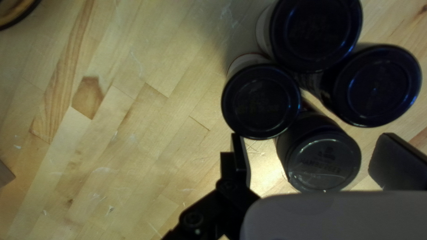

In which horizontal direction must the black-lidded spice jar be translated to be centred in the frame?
left
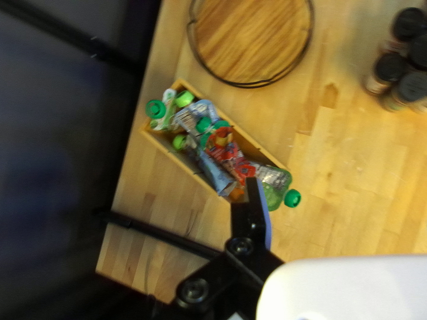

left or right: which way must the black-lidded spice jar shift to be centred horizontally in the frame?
left
